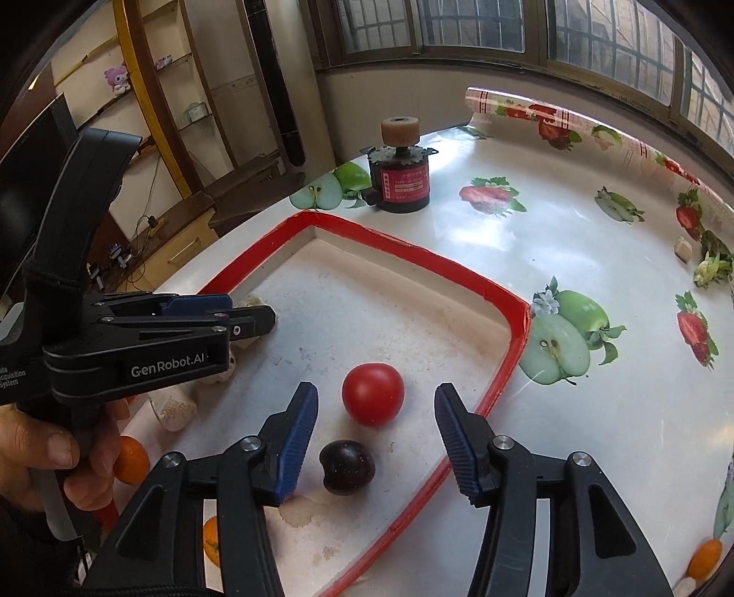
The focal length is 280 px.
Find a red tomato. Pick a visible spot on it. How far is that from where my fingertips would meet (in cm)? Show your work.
Where the fingertips would meet: pixel (376, 394), depth ≈ 12.9 cm
Red tomato: pixel (373, 390), depth ≈ 13.3 cm
Forward = object depth − fingertip depth = 13.3 − 12.9 = 0.4 cm
Right of the fingertips ≈ -0.2 cm
Down from the fingertips ≈ -0.1 cm
Total distance = √(forward² + right² + down²) = √(0.4² + (-0.2)² + (-0.1)²) = 0.5 cm
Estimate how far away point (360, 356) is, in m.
0.17
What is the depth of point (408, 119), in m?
0.20
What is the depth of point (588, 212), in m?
0.24
